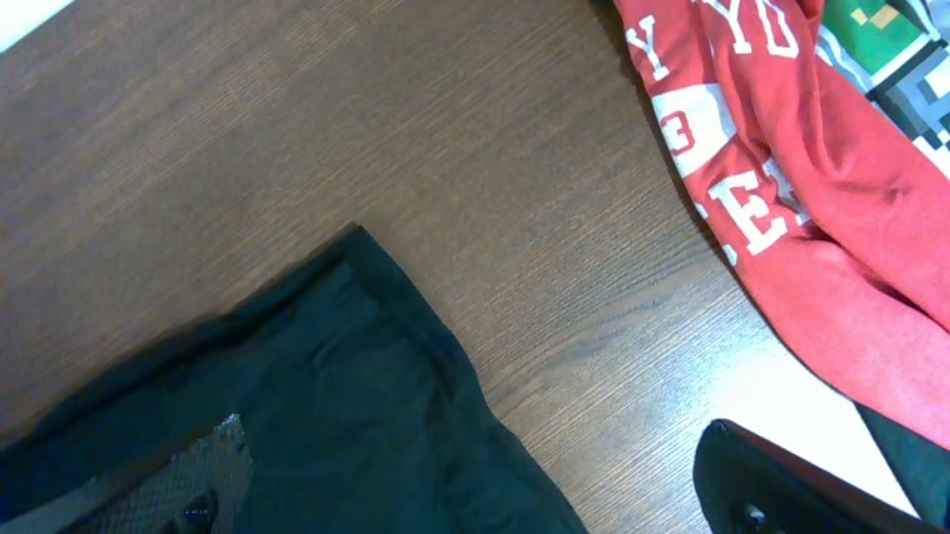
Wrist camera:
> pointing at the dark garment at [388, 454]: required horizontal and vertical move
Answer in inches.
Left: 2.2 inches; down: 6.9 inches.
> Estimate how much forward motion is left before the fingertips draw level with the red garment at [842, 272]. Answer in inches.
Approximately 7.8 inches.
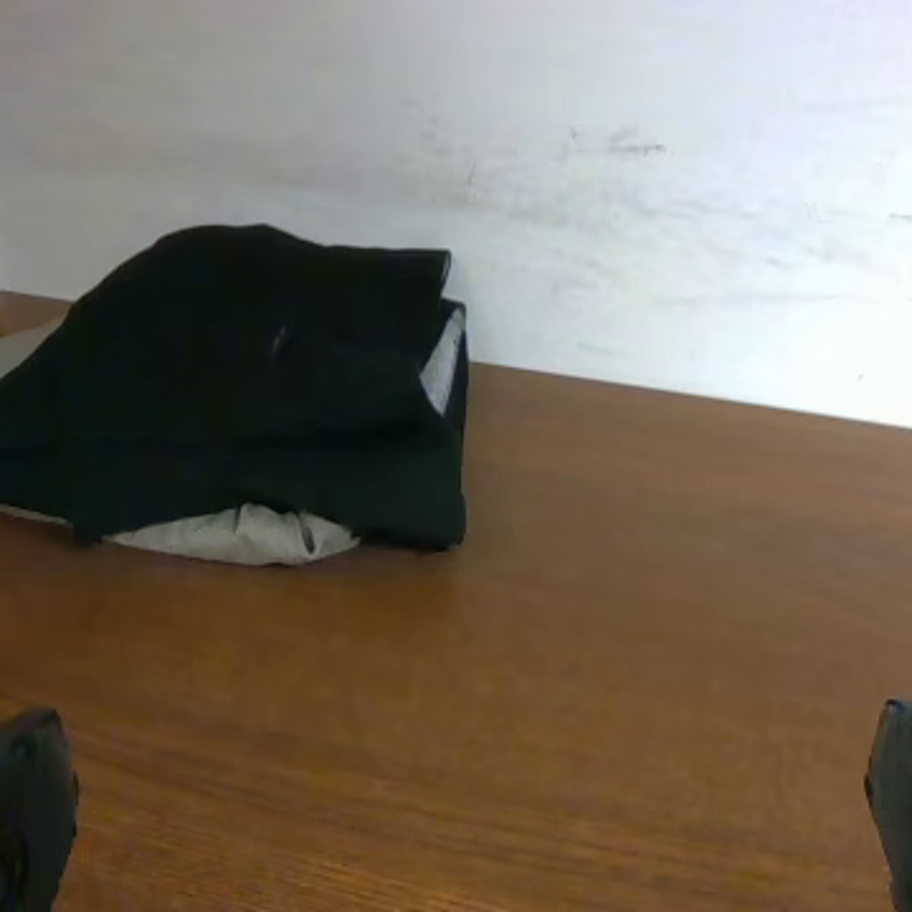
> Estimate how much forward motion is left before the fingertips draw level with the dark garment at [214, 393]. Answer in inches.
Approximately 13.9 inches.
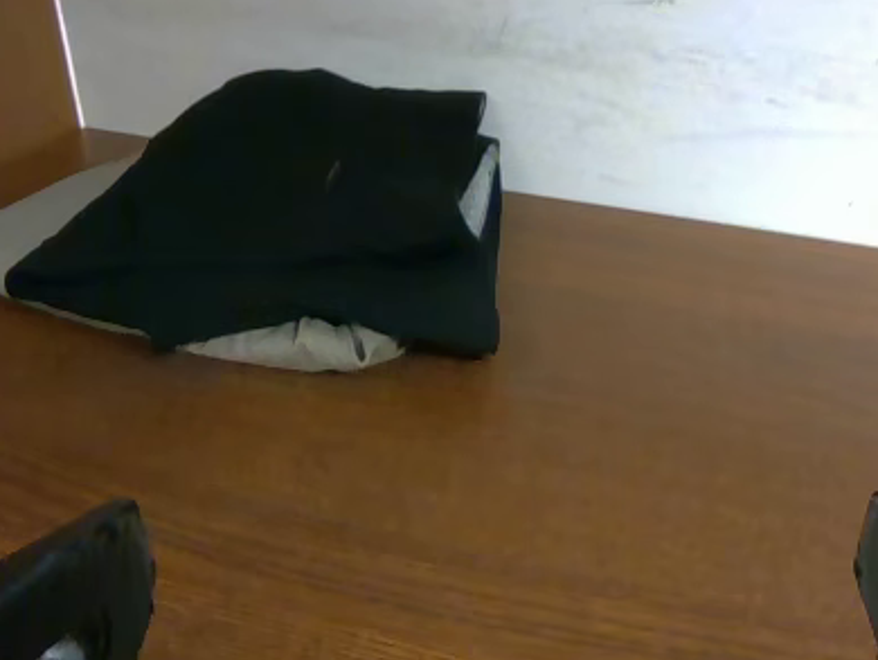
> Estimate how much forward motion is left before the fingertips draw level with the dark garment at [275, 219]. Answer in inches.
Approximately 13.9 inches.
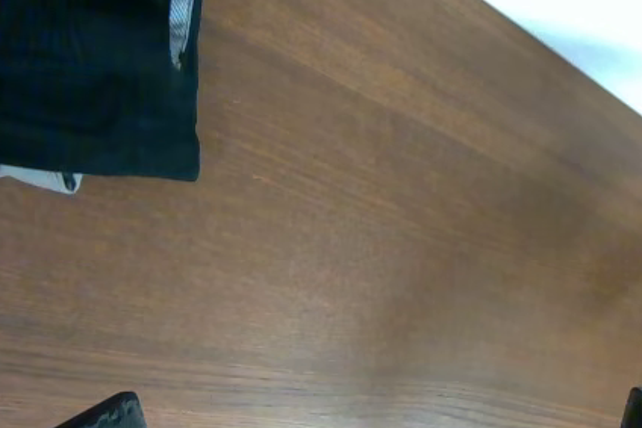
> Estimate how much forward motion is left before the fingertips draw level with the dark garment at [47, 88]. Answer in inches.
Approximately 8.4 inches.
